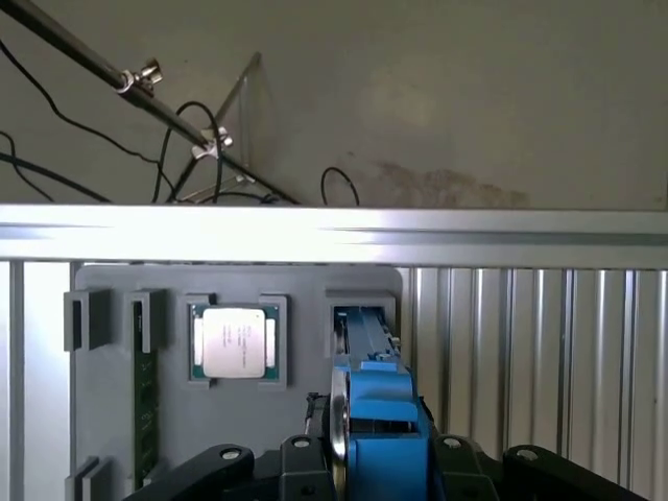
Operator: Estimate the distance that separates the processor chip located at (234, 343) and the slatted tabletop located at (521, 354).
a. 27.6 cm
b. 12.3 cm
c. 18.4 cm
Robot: c
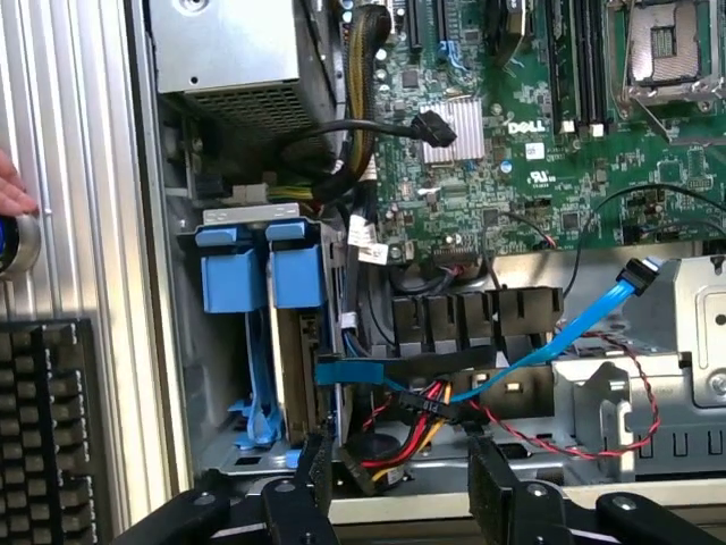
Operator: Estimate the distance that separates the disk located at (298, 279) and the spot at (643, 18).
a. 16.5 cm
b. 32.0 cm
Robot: b
